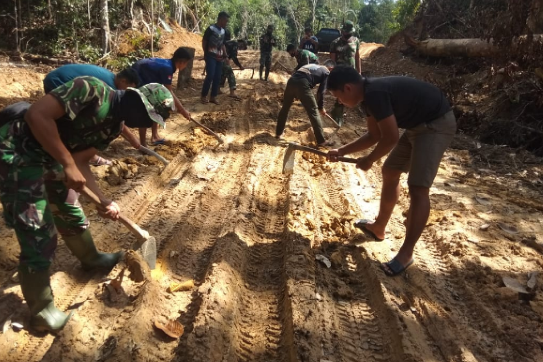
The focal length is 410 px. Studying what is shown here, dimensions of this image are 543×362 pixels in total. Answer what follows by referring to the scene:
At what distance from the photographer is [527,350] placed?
2654 mm

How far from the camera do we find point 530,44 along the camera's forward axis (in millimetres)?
7200

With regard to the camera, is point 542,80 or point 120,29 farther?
point 120,29

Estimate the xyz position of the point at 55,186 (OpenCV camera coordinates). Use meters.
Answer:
(-1.55, 0.04, 2.95)

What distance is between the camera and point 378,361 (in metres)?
2.57

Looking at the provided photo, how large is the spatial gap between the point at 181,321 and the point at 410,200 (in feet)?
6.72

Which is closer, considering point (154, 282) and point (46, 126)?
point (46, 126)

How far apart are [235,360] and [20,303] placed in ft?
5.35

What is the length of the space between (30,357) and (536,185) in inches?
233

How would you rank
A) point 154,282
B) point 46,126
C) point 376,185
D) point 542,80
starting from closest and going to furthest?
1. point 46,126
2. point 154,282
3. point 376,185
4. point 542,80

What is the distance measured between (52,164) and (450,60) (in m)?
12.7

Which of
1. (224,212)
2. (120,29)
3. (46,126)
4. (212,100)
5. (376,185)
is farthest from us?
(120,29)

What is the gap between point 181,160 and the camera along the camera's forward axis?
6.15 meters

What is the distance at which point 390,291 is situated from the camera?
10.4 feet

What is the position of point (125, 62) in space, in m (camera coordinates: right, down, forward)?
(-4.49, -3.63, 12.61)

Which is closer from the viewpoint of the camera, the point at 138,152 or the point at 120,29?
the point at 138,152

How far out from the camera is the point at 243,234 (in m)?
4.04

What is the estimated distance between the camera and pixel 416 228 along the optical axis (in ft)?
11.2

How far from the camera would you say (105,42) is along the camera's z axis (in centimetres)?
1228

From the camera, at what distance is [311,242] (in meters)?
3.85

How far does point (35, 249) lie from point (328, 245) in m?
2.40

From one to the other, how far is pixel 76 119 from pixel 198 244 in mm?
1745

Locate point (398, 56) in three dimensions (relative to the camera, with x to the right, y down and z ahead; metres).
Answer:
(4.82, -4.72, 15.52)
